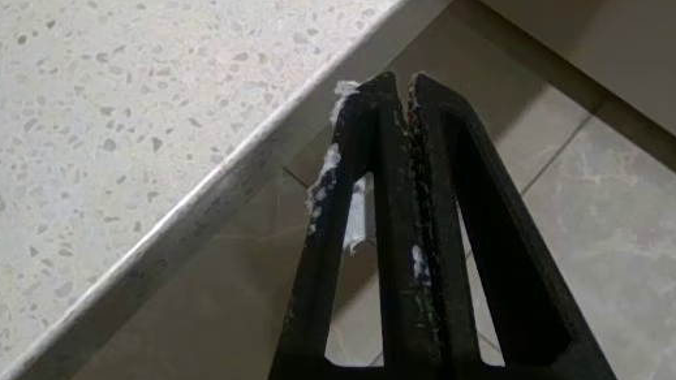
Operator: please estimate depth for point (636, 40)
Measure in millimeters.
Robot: 1010 millimeters
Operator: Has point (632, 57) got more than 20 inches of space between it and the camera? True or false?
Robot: True
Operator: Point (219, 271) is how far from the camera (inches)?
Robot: 44.6 inches
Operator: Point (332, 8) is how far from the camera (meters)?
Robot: 0.295 meters
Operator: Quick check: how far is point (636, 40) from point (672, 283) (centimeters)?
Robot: 32.8 centimeters
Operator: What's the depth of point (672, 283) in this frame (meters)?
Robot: 1.114 meters
